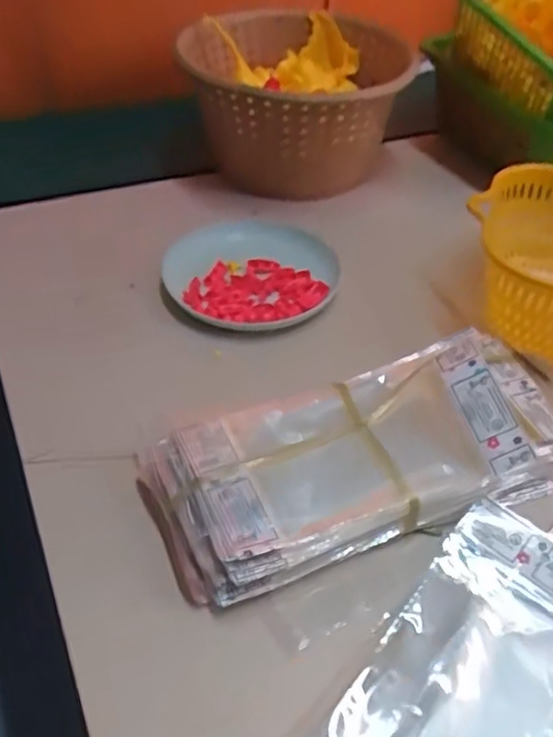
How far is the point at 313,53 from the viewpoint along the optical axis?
693 millimetres

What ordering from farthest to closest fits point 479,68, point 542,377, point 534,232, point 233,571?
point 479,68 → point 534,232 → point 542,377 → point 233,571

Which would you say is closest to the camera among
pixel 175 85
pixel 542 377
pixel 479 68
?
pixel 542 377

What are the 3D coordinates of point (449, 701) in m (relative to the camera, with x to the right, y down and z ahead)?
(0.089, 0.171, 0.303)

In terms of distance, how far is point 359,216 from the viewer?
2.158ft

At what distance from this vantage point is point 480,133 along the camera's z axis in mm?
804

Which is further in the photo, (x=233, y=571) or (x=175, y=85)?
(x=175, y=85)

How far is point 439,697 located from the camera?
303 millimetres

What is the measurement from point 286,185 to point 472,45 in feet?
0.718

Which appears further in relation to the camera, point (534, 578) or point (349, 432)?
point (349, 432)

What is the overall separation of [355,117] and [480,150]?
0.312 m

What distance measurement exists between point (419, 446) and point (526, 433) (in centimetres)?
6.5

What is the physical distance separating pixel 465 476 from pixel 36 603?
1412 mm

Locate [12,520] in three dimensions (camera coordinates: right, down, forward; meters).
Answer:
(-0.594, 0.348, 1.451)

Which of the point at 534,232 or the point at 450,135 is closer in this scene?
the point at 534,232

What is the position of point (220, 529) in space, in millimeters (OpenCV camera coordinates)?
(-30, 90, 347)

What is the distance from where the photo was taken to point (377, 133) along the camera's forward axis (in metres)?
0.626

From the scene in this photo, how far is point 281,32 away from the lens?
0.696m

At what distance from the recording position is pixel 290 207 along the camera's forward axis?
0.663m

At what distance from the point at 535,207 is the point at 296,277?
0.713ft

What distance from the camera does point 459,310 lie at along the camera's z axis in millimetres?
590

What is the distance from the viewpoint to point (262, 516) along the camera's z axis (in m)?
0.359

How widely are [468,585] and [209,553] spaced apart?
5.87 inches
